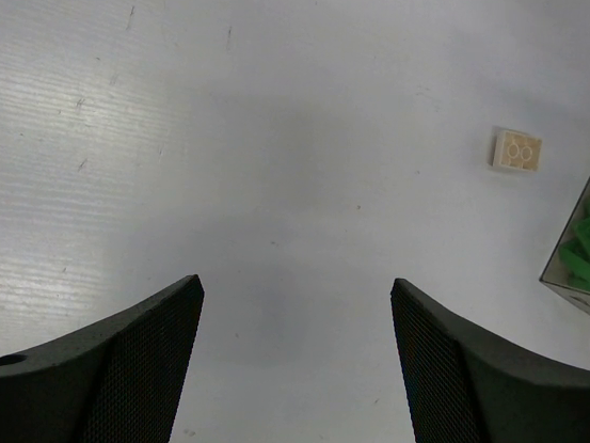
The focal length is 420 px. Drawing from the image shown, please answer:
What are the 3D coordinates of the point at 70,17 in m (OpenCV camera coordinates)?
(-0.140, -0.127, 0.268)

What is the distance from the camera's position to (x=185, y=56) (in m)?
0.29

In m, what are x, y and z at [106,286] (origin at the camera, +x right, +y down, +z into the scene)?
(-0.130, 0.045, 0.289)

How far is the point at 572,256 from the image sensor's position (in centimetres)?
40.0

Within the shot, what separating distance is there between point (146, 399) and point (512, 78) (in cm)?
40.6

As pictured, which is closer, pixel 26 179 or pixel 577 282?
pixel 26 179

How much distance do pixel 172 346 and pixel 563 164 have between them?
0.43 meters

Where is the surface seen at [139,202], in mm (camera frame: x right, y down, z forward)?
(-107, -13, 291)

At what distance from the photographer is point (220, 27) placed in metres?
0.30

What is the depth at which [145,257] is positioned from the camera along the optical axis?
11.65 inches

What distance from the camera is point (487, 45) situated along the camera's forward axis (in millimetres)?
367

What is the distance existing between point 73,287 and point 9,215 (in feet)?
0.20

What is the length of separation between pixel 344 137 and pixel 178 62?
5.22 inches

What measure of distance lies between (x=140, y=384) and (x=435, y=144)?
32.4 cm

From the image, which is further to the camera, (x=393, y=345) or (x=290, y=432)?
(x=393, y=345)

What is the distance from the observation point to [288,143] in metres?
0.32

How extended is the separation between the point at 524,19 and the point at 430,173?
0.563 ft

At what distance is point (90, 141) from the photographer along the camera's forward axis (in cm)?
27.8

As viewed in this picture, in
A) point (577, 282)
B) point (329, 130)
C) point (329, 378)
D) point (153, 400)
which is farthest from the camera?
point (577, 282)

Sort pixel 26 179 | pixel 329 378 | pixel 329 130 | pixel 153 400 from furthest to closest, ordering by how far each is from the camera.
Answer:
pixel 329 378, pixel 329 130, pixel 26 179, pixel 153 400

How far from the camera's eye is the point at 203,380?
317 mm

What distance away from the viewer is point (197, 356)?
314 mm
